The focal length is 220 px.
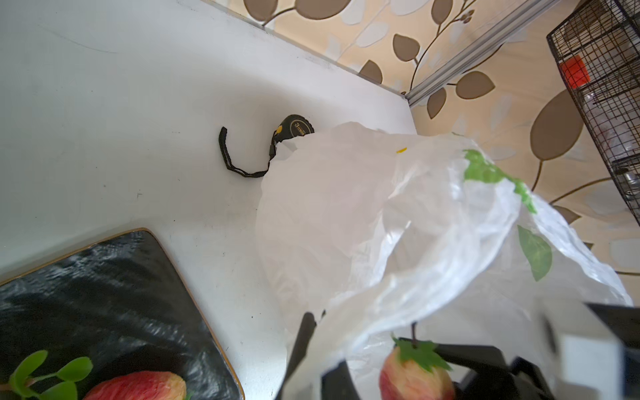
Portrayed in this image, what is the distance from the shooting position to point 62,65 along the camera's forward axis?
0.236 metres

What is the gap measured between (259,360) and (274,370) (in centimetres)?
2.3

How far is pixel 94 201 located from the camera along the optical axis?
21.9 centimetres

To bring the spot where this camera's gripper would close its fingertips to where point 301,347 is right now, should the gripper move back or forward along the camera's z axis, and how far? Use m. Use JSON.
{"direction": "back", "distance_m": 0.021}

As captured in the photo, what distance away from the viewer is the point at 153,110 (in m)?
0.274

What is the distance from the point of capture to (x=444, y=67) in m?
0.651

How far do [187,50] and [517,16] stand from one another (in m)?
0.721

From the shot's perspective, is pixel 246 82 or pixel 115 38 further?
pixel 246 82

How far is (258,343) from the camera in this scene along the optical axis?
0.268m

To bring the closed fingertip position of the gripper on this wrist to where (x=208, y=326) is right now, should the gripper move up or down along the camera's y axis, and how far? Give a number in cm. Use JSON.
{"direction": "down", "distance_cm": 7.1}

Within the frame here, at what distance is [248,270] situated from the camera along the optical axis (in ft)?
0.935

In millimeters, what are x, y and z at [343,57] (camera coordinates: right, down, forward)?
(60, -333, 556)

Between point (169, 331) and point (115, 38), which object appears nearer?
point (169, 331)

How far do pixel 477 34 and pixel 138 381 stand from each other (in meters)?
0.859

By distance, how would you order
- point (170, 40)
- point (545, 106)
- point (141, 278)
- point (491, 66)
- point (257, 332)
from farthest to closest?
point (491, 66) > point (545, 106) > point (170, 40) > point (257, 332) > point (141, 278)

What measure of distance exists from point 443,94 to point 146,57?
0.739 meters

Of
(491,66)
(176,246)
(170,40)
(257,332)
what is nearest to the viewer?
(176,246)

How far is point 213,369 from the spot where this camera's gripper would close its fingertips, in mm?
195

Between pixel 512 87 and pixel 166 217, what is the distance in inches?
30.57

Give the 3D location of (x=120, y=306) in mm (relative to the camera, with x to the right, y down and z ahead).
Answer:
(-178, 89, 198)

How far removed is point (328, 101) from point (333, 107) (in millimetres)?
14

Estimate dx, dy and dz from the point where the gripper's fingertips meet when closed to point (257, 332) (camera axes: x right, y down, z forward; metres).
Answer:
(-0.075, 0.100, 0.177)

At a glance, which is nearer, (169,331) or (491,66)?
(169,331)

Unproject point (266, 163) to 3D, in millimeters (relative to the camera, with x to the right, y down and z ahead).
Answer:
(-82, -53, 345)

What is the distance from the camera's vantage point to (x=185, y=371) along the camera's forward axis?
210 millimetres

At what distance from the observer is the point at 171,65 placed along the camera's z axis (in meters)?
0.303

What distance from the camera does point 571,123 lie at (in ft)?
1.570
